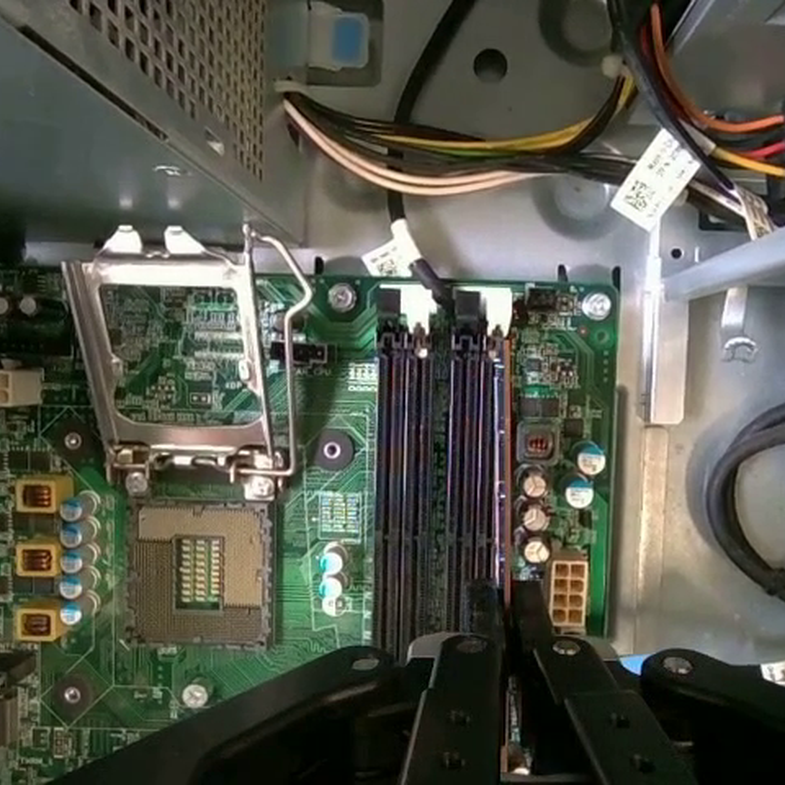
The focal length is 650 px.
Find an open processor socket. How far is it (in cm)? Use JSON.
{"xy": [200, 573], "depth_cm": 18.5}
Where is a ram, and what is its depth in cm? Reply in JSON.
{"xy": [504, 475], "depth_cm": 17.6}
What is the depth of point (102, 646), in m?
0.187
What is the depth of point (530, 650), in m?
0.119
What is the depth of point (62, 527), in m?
0.182
